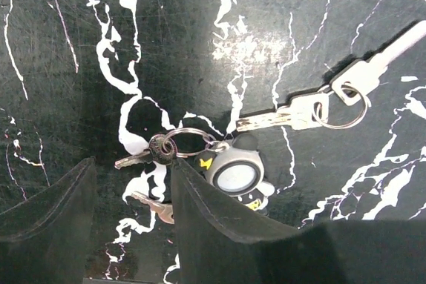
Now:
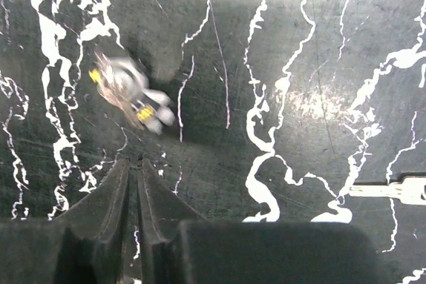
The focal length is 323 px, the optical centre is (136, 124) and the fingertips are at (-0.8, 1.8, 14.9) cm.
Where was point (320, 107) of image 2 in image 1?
[182, 24]
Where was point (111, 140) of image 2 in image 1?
out of view
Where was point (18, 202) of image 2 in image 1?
out of view
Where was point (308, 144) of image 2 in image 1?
[177, 76]
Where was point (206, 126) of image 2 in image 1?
[51, 74]
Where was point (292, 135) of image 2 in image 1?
[157, 68]
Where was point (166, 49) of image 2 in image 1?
out of view
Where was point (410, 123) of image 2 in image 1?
[287, 29]
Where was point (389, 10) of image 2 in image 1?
out of view
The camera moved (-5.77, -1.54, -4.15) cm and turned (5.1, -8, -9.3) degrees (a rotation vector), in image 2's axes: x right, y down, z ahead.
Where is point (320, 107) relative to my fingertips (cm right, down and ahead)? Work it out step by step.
In image 1: (182, 24)
Lens distortion: small
With the camera's turn undone = (182, 24) rotated by (-5.1, 8, 9.3) degrees = (241, 64)
Shift in x = 241 − 320 = -79 px
Pixels from centre = 241 − 136 = 105 px
Depth = (focal length × move right − pixels from centre × move ahead) / shift = (323 × (-5.77) − 105 × (-4.15)) / (-79) = (-1863.71 − (-435.75)) / (-79) = -1427.96 / (-79) = 18.1 cm
Right of the camera ≈ 10.5 cm
Down from the camera ≈ -1.0 cm
From the fingertips = (right, down, depth) − fingertips = (10.5, -1.0, 18.1) − (-0.8, 1.8, 14.9) = (11.3, -2.8, 3.2) cm
Is that point where the fingertips would close? no
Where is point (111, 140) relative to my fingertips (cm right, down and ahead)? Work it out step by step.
In image 1: out of view, so can't triangulate
Depth by eye ≈ 21.9 cm
Right of the camera = (x − centre x) × depth / focal length = (111 − 136) × 21.9 / 323 = -1.7 cm
Down from the camera = (y − centre y) × depth / focal length = (140 − 124) × 21.9 / 323 = 1.1 cm
From the fingertips = (right, down, depth) − fingertips = (-1.7, 1.1, 21.9) − (-0.8, 1.8, 14.9) = (-0.9, -0.7, 7.0) cm
Is that point where the fingertips would close? no
